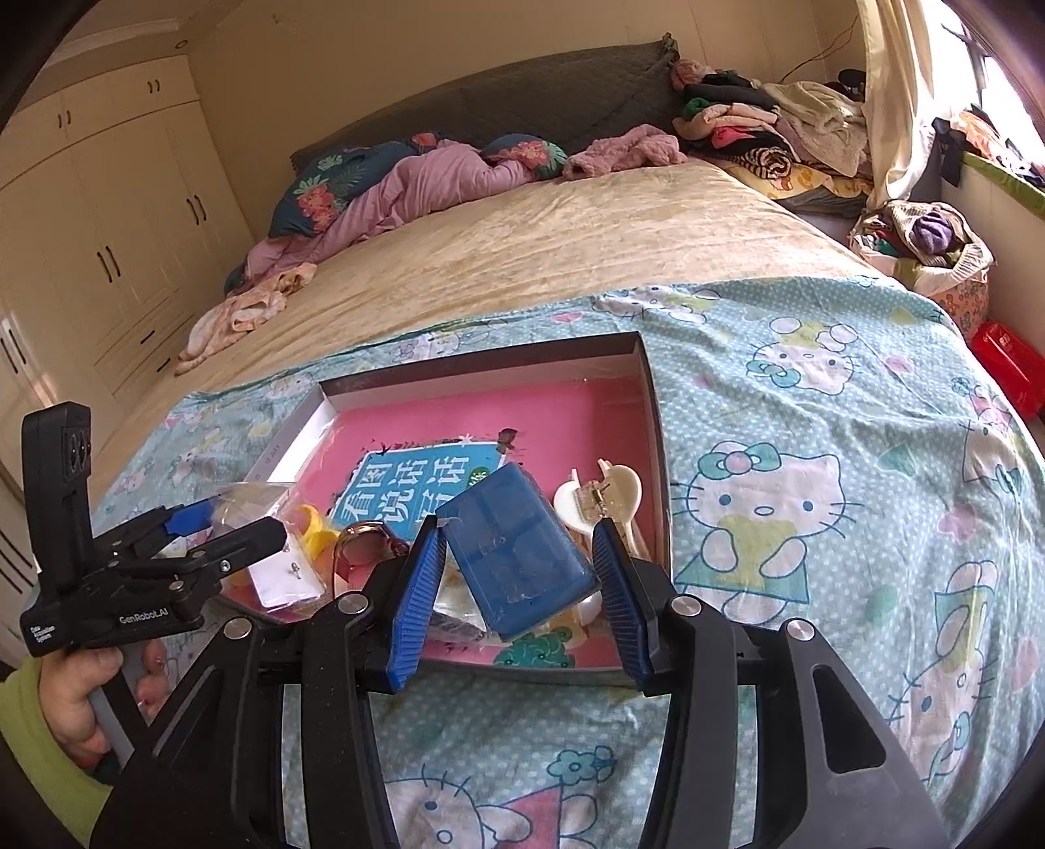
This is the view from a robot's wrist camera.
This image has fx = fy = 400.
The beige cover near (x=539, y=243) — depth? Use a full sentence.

Measured from the camera, the beige cover near (x=539, y=243) is 63.3 cm away.

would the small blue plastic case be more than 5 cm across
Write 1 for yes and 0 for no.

0

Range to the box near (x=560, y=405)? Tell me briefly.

The box near (x=560, y=405) sits 29.2 cm from the camera.

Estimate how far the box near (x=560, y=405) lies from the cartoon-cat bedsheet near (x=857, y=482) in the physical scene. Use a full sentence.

The 3D distance between the cartoon-cat bedsheet near (x=857, y=482) and the box near (x=560, y=405) comes to 21.1 cm.

